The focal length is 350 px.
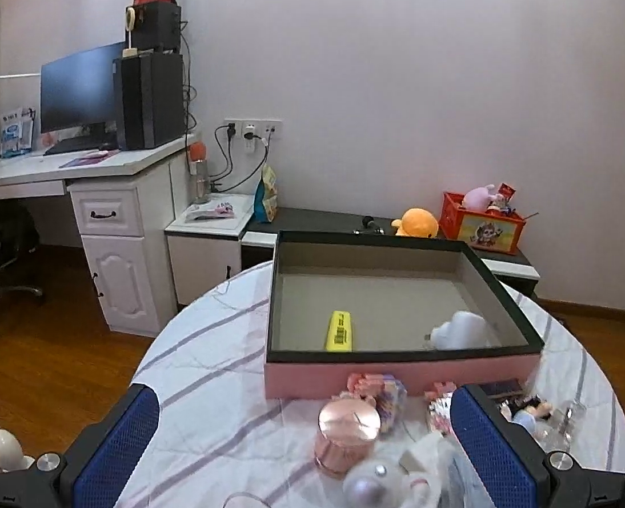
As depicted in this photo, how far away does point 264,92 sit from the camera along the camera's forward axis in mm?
1339

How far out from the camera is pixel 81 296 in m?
1.490

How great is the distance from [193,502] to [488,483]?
21.3 centimetres

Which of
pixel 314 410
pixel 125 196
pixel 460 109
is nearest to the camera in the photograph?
pixel 314 410

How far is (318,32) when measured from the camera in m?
1.209

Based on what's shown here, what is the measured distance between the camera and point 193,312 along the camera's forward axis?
393mm

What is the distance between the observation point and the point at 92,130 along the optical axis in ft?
4.372

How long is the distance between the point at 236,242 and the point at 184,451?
1.039m

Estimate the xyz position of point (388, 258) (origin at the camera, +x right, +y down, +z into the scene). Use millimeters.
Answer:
(109, 6, 496)

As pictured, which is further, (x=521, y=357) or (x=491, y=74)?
(x=491, y=74)

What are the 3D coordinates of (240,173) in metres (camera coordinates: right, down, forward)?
(-0.313, -0.356, 1.494)

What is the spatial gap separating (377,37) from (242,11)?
0.551m

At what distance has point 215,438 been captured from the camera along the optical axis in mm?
248

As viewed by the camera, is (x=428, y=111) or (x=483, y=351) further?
(x=428, y=111)

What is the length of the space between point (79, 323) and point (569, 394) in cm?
169.8

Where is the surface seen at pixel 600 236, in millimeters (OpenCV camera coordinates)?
(1561, -135, 1435)

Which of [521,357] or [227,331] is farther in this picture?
[227,331]

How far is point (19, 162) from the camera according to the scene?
122.8 centimetres

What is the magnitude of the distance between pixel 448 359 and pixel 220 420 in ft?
0.672

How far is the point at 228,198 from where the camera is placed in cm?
146.7

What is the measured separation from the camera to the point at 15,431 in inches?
30.71

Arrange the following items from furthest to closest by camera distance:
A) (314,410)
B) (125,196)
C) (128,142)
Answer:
(128,142) → (125,196) → (314,410)

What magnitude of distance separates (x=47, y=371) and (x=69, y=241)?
0.990 m
